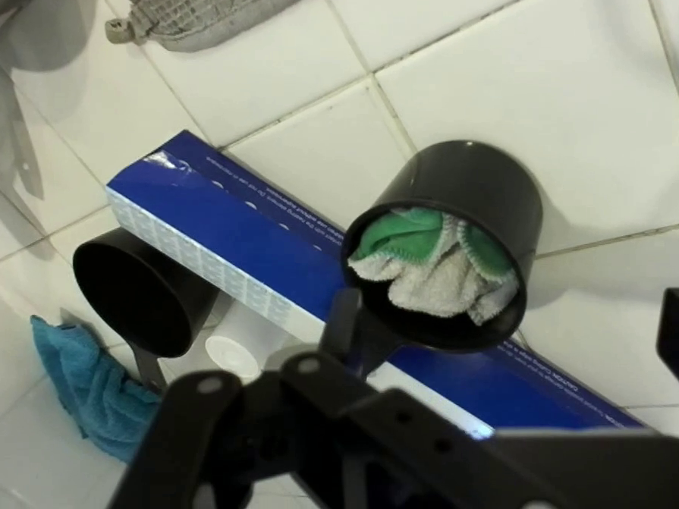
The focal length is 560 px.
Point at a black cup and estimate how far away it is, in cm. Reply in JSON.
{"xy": [463, 180], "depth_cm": 21.8}
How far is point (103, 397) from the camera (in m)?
0.520
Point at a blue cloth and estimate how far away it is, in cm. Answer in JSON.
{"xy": [106, 400], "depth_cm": 51.7}
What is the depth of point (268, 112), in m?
0.279
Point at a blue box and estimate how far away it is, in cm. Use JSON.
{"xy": [190, 200], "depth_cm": 27.1}
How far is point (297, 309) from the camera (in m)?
0.264
